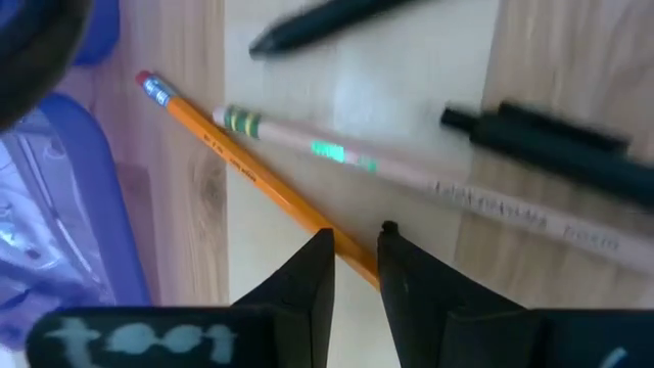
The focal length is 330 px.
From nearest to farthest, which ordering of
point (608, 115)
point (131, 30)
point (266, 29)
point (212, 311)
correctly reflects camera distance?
point (212, 311) → point (608, 115) → point (266, 29) → point (131, 30)

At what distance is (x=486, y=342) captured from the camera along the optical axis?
0.154 ft

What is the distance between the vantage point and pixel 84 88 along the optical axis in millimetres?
141

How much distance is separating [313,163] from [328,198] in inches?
0.50

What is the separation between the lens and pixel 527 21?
7.7 centimetres

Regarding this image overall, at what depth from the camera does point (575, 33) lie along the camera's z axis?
74 millimetres

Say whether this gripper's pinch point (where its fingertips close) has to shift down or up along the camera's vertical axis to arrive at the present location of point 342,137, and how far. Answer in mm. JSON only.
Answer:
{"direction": "up", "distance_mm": 34}

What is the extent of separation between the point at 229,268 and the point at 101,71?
96 millimetres

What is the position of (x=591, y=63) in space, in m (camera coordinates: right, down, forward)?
(0.060, -0.028, 0.075)

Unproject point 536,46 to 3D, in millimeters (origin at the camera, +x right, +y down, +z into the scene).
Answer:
(49, -33, 78)

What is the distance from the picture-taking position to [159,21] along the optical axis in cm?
11.7

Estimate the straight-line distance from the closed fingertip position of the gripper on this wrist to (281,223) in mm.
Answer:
30

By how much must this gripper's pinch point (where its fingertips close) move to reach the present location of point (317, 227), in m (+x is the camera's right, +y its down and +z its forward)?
(-0.014, -0.006, -0.001)

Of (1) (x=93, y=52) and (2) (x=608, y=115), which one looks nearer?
(2) (x=608, y=115)

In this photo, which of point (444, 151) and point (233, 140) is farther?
point (233, 140)

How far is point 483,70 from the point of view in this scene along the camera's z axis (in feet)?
0.272

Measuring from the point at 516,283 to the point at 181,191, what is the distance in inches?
4.86

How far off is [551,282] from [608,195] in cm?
2.8

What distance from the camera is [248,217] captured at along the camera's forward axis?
0.409 ft

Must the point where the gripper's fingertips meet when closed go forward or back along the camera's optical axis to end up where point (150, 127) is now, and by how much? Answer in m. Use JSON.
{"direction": "forward", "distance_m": 0.022}

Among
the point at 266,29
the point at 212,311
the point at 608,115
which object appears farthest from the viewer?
the point at 266,29

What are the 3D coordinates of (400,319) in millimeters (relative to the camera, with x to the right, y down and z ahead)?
(18, 33, 82)

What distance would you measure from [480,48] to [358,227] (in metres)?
0.061

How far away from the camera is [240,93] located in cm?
11.2

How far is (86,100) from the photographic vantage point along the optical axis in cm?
14.2

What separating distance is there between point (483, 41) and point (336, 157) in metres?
0.049
